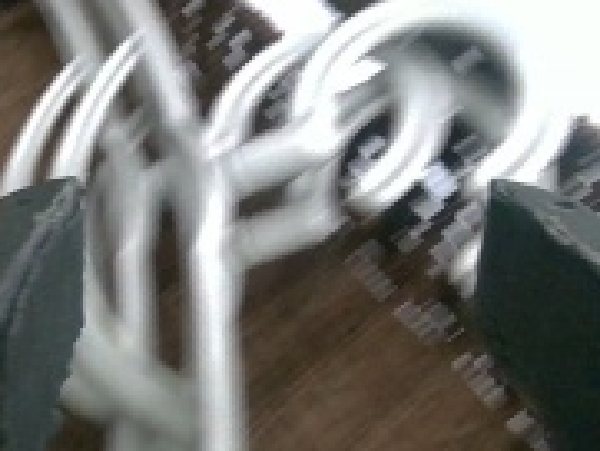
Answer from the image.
**Checking: how far is pixel x=528, y=250 from my camera right now? Tell me briefly.**
Estimated at 96 millimeters.

**Would you say pixel x=452, y=160 is behind pixel x=551, y=147, depth-wise, from the camera's view?**
yes

**Depth of pixel x=535, y=140 from the viewer? Answer in a sentence.**
It's about 173 millimeters away.

**Find the depth of pixel x=349, y=369. Tell me briefly.**
Close to 258 millimeters.

